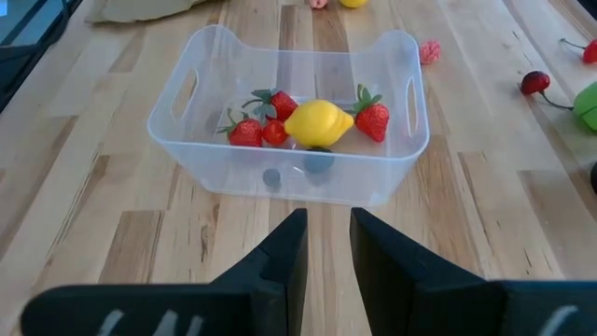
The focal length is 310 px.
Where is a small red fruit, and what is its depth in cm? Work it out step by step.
Position in the image: (274, 134)
Opposite edges: (263, 137), (284, 129)
Span in pixels = √((284 − 263)² + (137 − 129)²) = 22 px
Actual span ≈ 2.1 cm
Distance from the camera = focal length × actual span ÷ span in pixels = 310 × 2.1 ÷ 22 = 29.6 cm
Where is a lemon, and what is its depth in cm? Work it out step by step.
Position in the image: (318, 122)
Opposite edges: (301, 144), (334, 104)
Span in pixels = √((334 − 301)² + (144 − 104)²) = 52 px
Actual span ≈ 4.6 cm
Distance from the camera = focal length × actual span ÷ span in pixels = 310 × 4.6 ÷ 52 = 27.4 cm
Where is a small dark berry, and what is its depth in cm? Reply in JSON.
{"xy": [318, 163], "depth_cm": 21.2}
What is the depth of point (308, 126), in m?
0.270
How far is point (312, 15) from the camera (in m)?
0.422
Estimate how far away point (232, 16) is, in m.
0.428
